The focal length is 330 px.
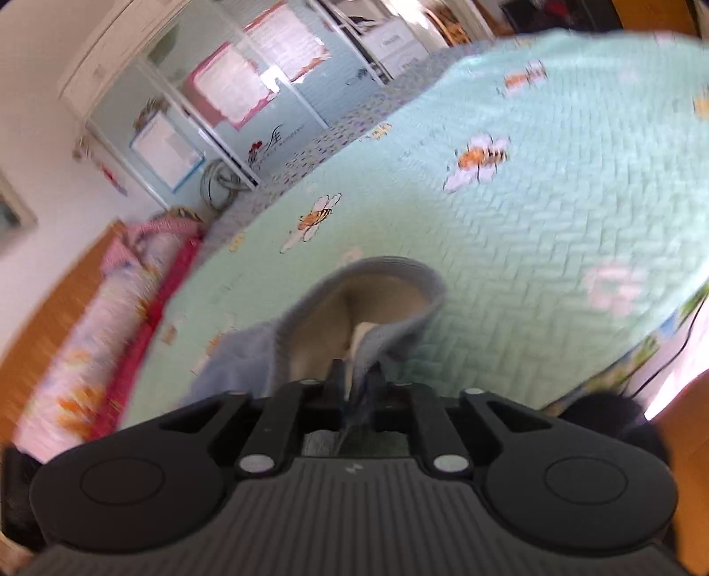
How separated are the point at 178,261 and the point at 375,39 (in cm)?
198.9

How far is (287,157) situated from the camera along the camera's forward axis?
92.42 inches

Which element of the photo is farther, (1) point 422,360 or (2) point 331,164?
(2) point 331,164

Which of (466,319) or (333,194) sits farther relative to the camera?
(333,194)

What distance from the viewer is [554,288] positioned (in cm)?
23.3

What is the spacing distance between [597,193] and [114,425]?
1.102m

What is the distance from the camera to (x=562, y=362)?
0.633 feet

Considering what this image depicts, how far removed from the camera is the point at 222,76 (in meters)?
1.907

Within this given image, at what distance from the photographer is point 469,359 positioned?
24.8 cm

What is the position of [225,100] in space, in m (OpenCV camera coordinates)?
(-0.972, -1.391, 2.016)

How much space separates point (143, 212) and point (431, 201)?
2423 mm

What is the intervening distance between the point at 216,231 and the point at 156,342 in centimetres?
71.9

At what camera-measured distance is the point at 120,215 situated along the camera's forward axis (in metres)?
1.827

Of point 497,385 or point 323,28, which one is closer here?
point 497,385

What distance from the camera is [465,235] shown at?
34.8cm

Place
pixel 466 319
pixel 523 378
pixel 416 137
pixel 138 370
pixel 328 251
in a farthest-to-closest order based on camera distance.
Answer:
1. pixel 138 370
2. pixel 416 137
3. pixel 328 251
4. pixel 466 319
5. pixel 523 378

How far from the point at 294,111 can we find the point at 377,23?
37.17 inches

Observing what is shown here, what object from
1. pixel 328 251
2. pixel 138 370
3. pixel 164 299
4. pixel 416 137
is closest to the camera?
pixel 328 251

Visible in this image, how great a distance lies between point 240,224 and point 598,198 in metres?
1.174

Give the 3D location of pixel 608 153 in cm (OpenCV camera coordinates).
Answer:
(28.3, -15.2, 26.9)

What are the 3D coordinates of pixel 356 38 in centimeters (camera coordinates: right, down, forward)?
(-0.5, -180.3, 188.2)

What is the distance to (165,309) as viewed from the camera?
3.755 feet

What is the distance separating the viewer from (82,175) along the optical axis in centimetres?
161.6
